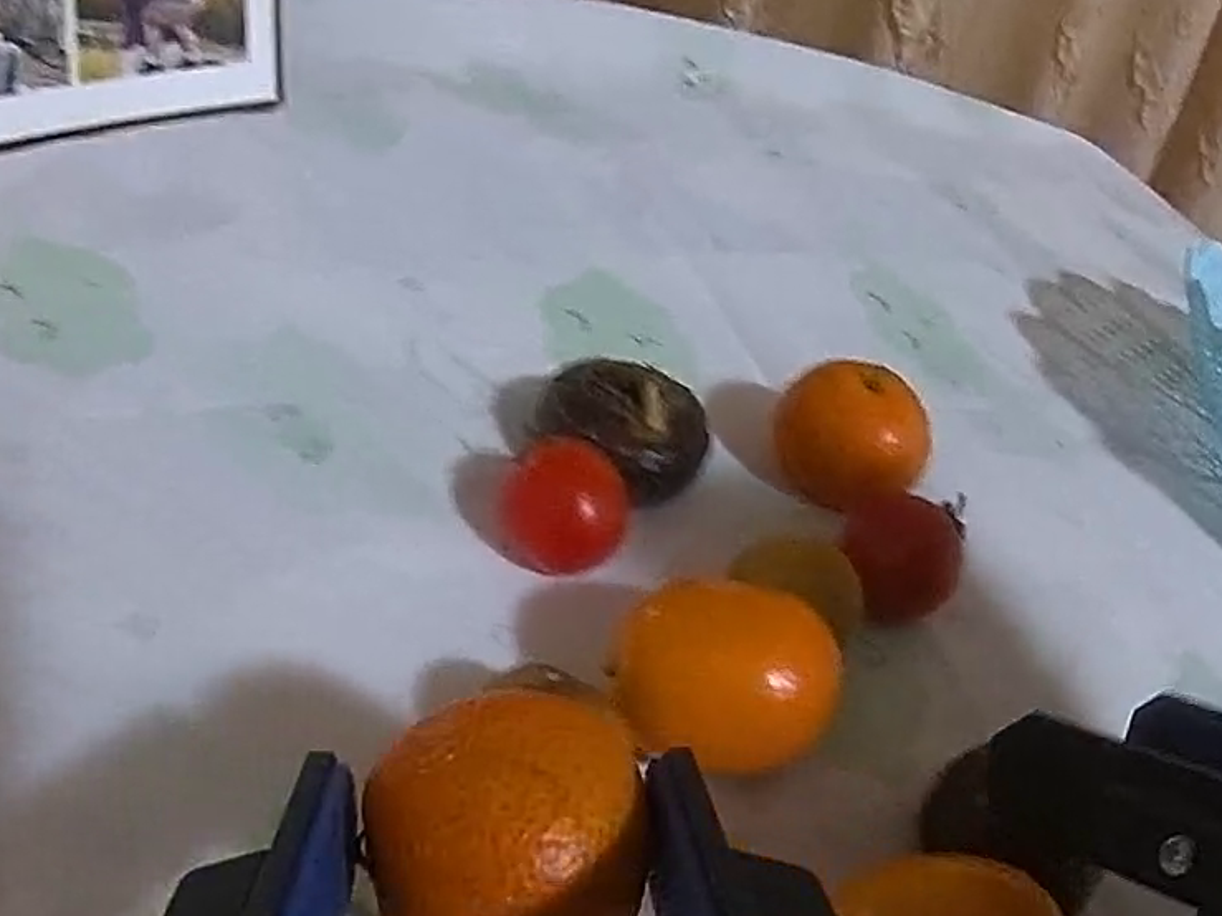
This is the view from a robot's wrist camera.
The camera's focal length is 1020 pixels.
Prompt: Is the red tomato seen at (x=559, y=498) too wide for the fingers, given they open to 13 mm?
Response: yep

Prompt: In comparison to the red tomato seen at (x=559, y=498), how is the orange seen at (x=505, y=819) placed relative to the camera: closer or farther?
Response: closer

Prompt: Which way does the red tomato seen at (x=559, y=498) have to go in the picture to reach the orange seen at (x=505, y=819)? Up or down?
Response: down

